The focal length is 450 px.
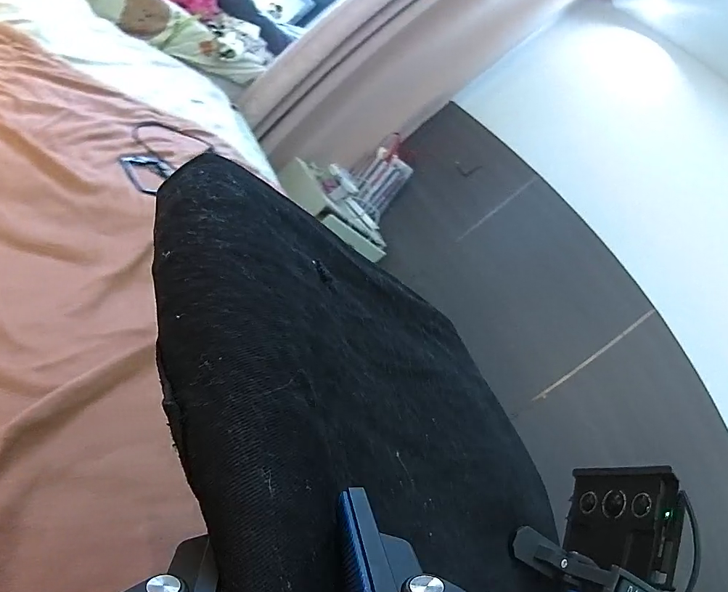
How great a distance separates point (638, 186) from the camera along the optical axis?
1.50m

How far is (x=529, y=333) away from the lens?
153.9cm

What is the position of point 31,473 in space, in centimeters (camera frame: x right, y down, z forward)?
(-21.0, 10.6, 21.2)

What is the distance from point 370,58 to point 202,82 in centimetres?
68.8

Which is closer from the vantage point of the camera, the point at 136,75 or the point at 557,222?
the point at 136,75

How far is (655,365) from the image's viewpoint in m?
1.28

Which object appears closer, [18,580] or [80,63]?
[18,580]

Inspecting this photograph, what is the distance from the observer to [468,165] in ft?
6.25

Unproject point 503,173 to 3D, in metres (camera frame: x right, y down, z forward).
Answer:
(0.597, -0.532, 1.807)

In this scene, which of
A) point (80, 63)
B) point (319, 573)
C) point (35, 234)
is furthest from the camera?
point (80, 63)

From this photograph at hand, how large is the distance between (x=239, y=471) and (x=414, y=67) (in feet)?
6.51

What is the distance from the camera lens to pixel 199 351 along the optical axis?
10.8cm

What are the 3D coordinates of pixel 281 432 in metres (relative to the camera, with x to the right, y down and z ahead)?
(-0.020, 0.034, 0.107)

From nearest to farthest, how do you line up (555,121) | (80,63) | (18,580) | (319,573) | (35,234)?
(319,573) < (18,580) < (35,234) < (80,63) < (555,121)

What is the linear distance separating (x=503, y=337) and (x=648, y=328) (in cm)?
54.8

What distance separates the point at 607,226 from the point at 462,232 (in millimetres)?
597

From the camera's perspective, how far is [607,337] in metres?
1.40

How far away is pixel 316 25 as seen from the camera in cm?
149.3

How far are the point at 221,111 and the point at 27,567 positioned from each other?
130.8 cm

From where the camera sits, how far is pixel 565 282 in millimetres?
1533

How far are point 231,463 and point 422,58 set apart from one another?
199.7 centimetres

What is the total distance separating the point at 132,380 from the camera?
1.140 feet
